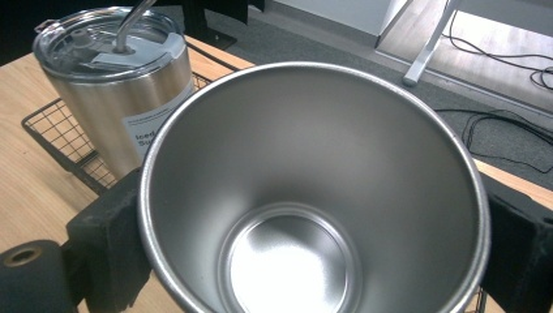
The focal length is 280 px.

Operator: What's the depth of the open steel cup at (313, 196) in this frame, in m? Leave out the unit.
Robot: 0.11
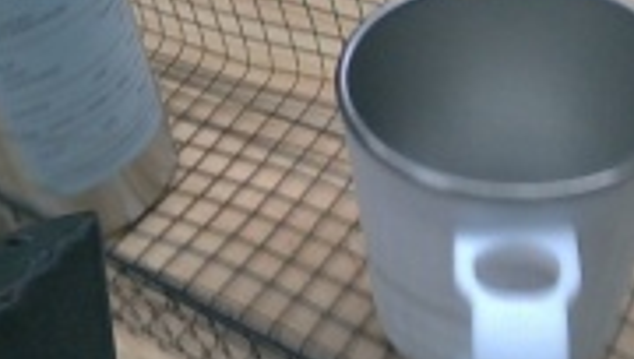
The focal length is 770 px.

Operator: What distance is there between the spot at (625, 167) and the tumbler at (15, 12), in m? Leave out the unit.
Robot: 0.18
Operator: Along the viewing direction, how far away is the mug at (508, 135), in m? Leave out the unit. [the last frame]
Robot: 0.24
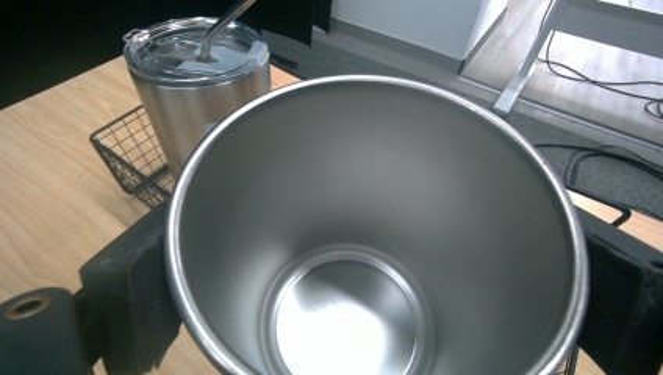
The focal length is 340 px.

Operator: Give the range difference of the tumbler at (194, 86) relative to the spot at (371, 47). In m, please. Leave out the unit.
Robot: -1.63
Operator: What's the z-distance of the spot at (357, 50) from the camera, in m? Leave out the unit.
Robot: 1.79
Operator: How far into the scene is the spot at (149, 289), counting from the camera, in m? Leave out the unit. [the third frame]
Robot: 0.06
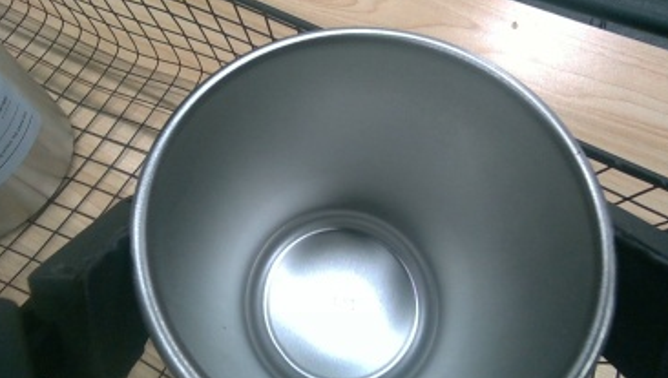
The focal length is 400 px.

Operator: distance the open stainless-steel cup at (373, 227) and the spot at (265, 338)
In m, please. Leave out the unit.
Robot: 0.04
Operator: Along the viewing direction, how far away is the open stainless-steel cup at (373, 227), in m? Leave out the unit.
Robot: 0.12
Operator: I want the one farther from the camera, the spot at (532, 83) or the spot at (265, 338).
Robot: spot at (532, 83)
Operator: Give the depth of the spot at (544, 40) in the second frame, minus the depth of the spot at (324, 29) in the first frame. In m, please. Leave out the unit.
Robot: -1.51
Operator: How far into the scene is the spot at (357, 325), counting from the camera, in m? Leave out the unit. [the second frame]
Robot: 0.26
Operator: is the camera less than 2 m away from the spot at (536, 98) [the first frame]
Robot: yes
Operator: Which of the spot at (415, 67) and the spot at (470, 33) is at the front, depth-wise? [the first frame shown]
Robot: spot at (415, 67)
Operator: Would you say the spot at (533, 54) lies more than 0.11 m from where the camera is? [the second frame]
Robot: yes
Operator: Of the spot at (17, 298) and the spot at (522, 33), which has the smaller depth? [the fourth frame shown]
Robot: spot at (17, 298)
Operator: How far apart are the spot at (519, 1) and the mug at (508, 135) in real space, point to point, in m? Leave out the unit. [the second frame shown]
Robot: 0.04
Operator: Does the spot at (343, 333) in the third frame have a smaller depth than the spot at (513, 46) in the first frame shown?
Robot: yes
